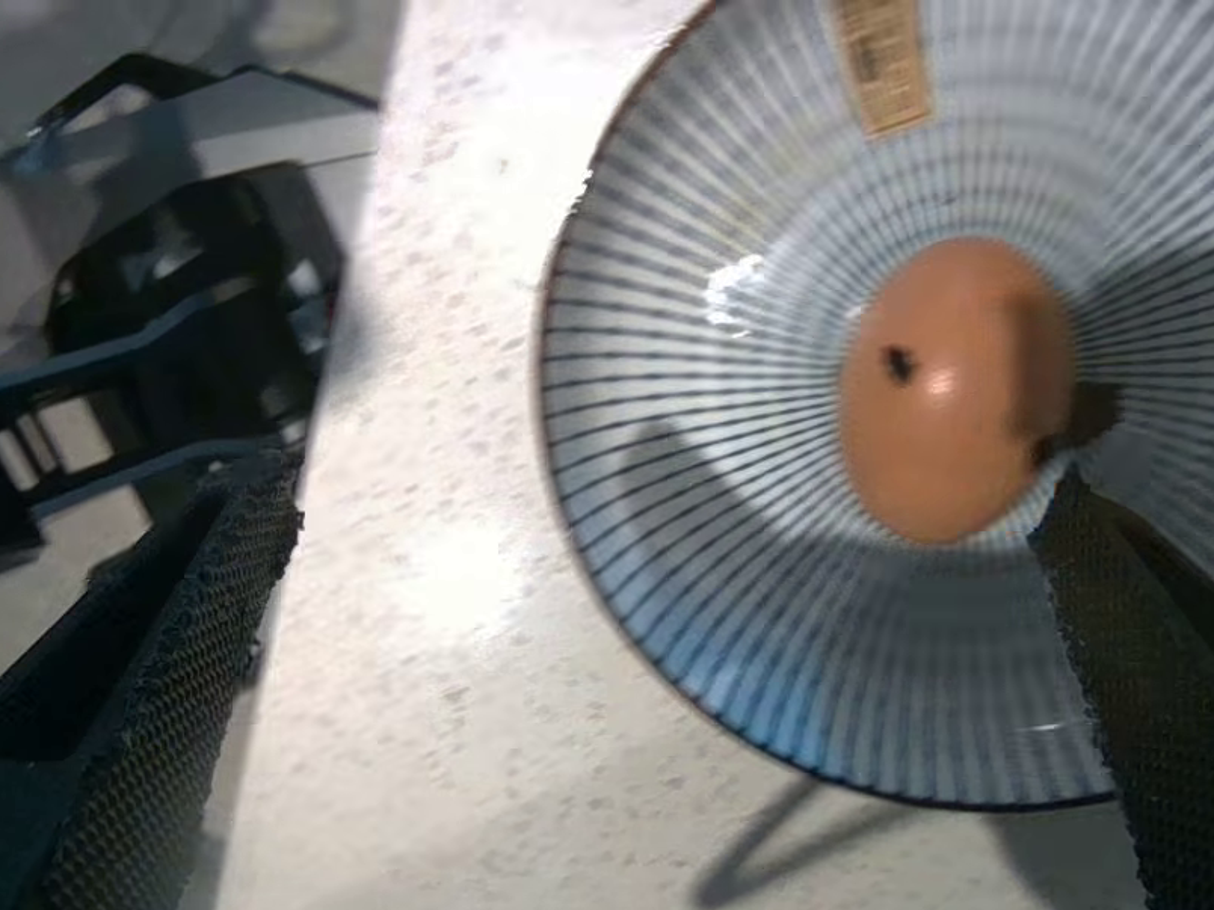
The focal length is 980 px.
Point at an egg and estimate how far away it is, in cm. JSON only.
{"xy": [953, 387], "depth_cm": 16.9}
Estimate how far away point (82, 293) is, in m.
0.911
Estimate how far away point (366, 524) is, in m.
0.262
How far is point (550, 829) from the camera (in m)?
0.272
